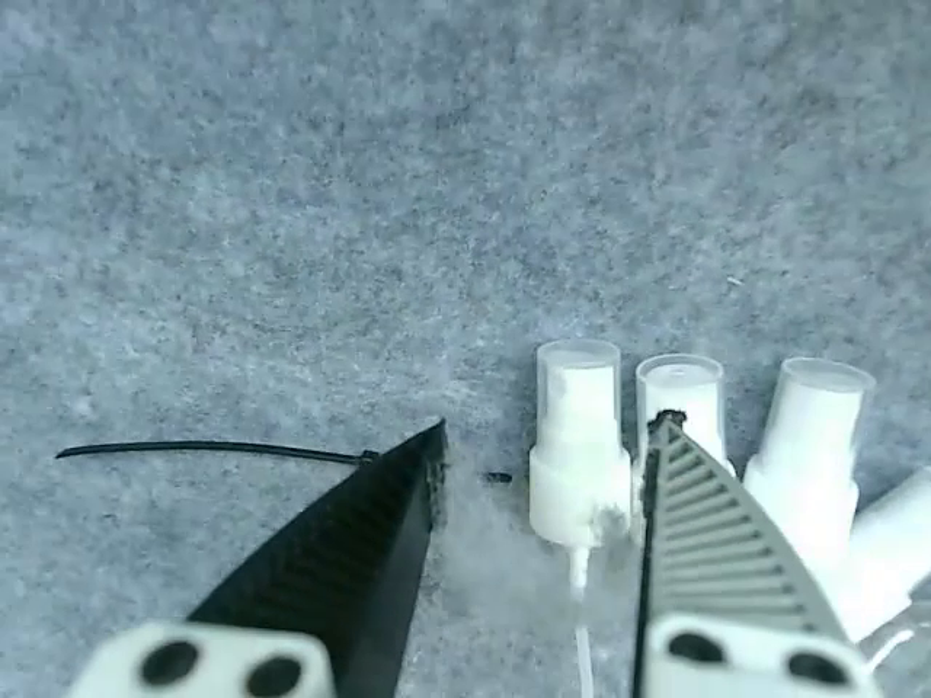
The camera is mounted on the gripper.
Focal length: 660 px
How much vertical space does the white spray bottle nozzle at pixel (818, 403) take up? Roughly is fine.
2 centimeters
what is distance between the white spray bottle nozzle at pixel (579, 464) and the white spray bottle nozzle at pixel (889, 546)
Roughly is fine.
7 centimeters
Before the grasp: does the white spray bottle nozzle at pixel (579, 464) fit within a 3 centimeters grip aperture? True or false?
true
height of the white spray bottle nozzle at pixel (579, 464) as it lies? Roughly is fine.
2 centimeters
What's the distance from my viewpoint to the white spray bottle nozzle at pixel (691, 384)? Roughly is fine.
14 centimeters
